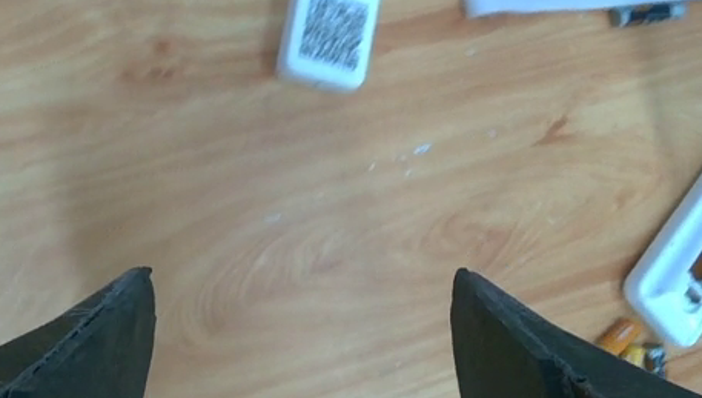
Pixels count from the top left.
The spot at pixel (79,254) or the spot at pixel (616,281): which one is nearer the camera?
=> The spot at pixel (79,254).
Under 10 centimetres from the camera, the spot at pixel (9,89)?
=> No.
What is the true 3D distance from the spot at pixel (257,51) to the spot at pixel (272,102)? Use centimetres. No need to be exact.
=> 2 centimetres.
